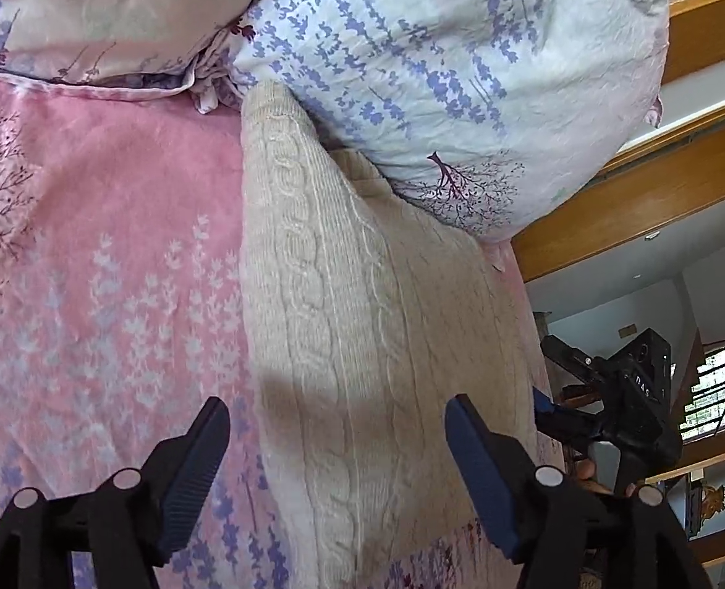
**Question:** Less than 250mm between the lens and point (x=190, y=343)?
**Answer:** yep

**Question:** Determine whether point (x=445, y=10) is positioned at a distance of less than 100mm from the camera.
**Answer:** nope

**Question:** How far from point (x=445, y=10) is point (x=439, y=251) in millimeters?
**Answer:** roughly 153mm

